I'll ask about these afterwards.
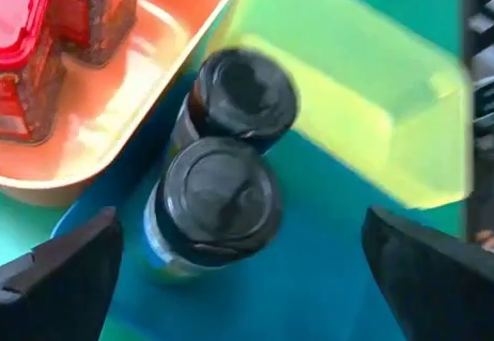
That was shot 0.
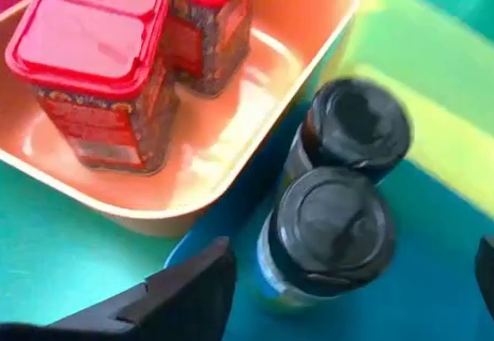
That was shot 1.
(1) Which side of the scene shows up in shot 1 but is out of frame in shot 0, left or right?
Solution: Left
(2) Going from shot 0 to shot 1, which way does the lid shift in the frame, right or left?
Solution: Right
